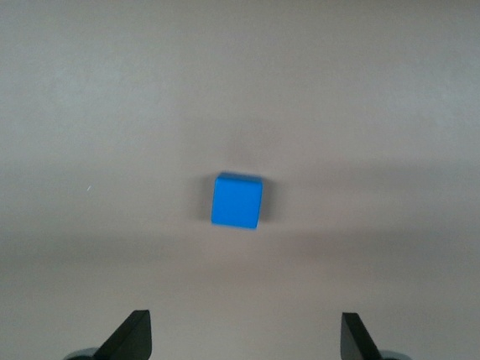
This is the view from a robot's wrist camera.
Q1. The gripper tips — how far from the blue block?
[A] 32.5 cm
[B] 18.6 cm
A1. [B]

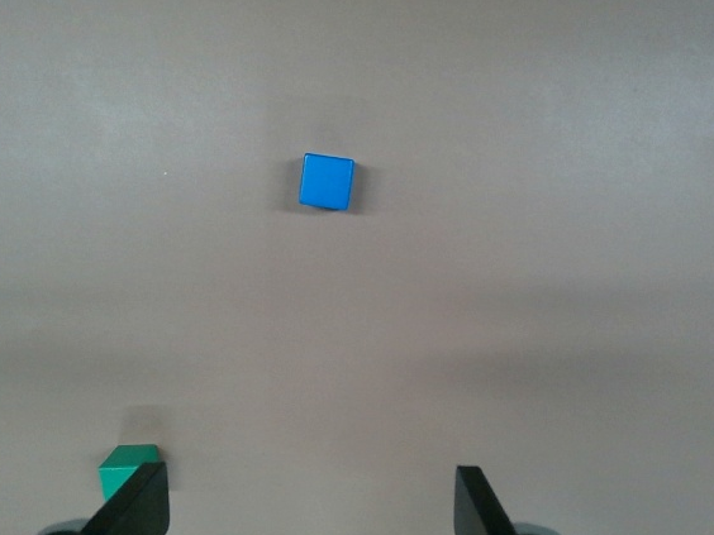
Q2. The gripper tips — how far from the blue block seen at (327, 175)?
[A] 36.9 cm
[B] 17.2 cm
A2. [A]

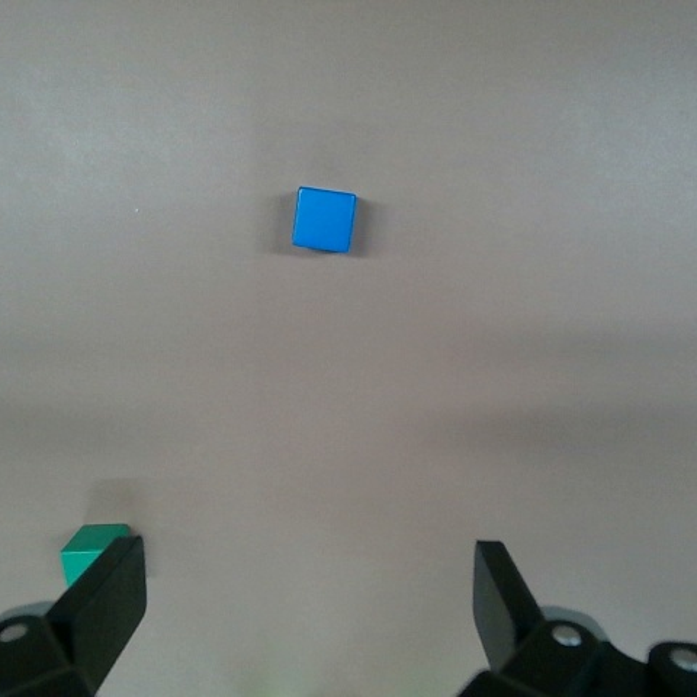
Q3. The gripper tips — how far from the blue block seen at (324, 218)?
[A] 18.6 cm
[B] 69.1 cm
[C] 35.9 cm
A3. [C]

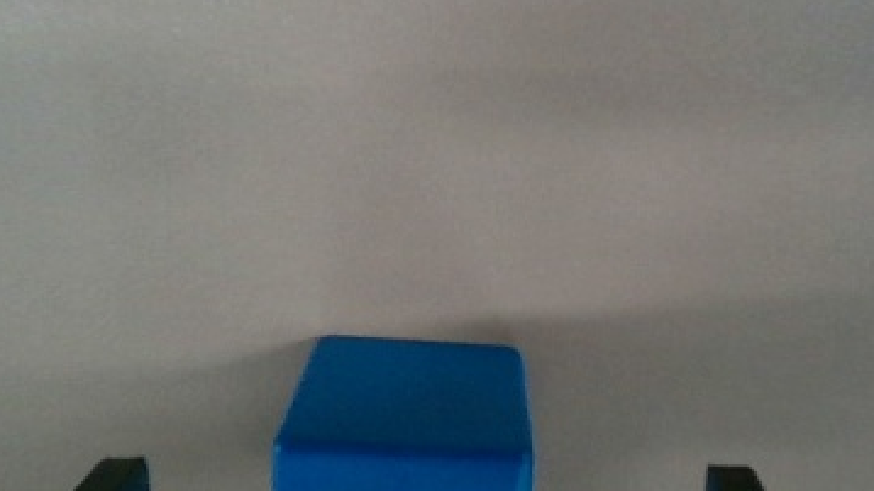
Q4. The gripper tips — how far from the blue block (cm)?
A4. 1.4 cm.

